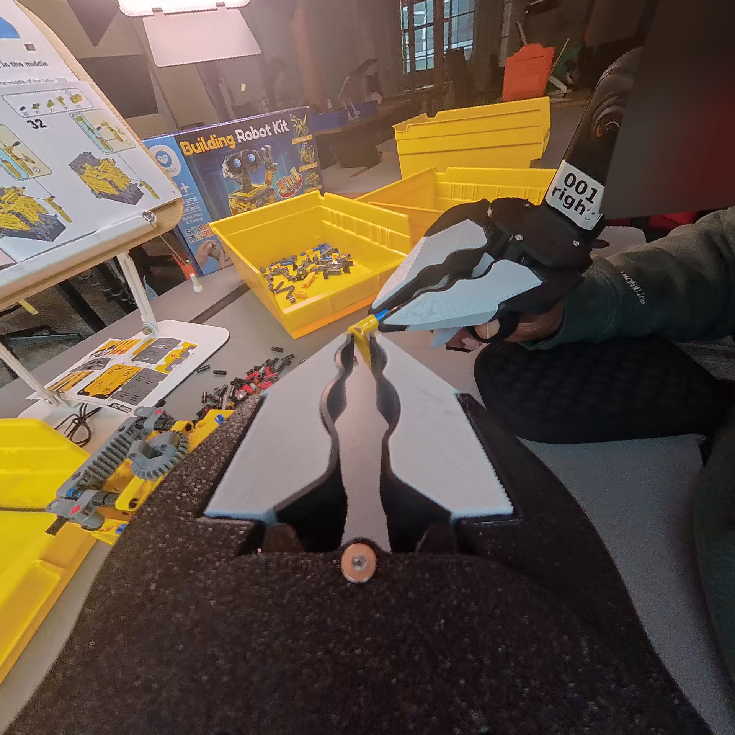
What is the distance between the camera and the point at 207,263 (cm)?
61.9 cm

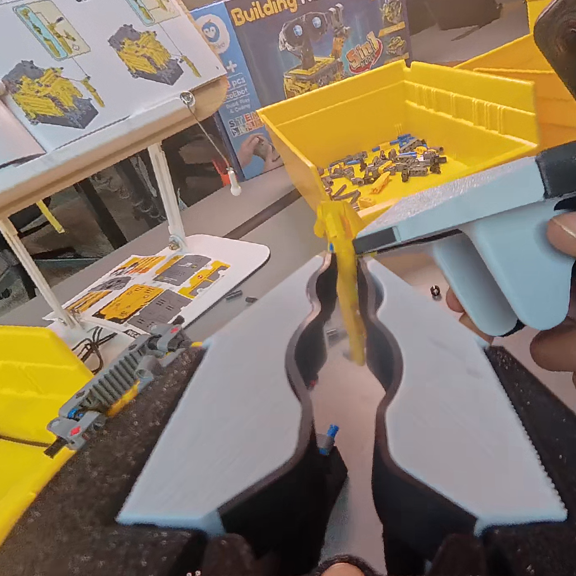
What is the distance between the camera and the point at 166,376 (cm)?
9.2 cm

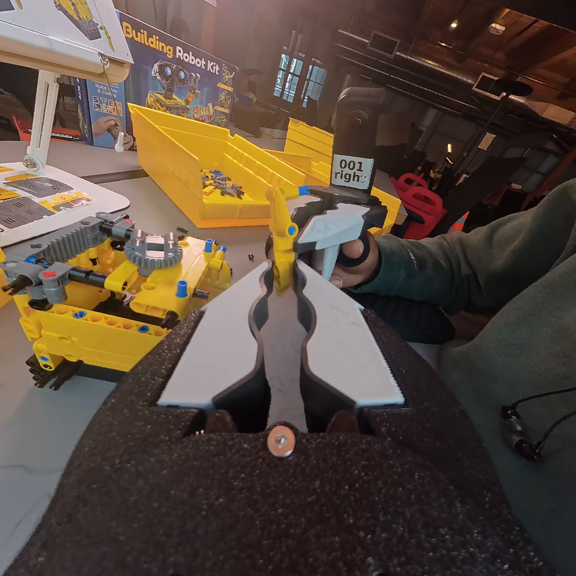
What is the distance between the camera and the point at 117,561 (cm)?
3.8 cm

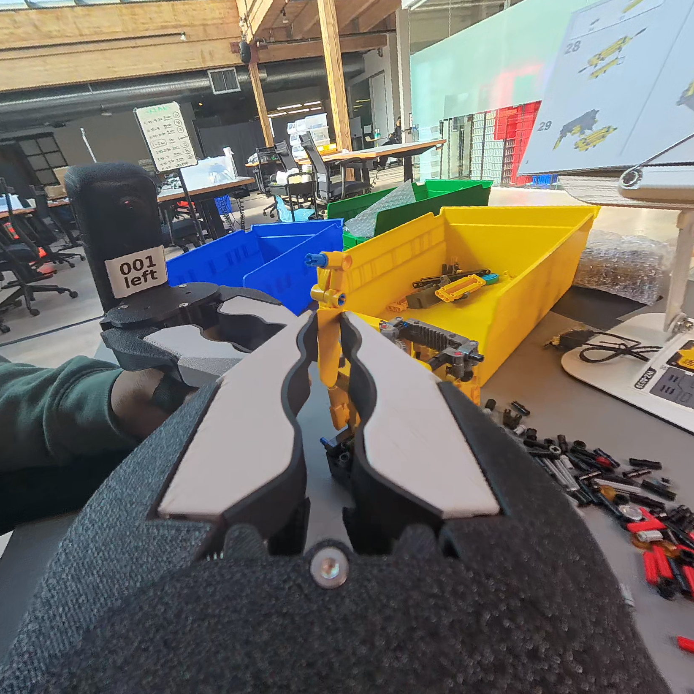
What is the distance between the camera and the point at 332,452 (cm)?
24.7 cm

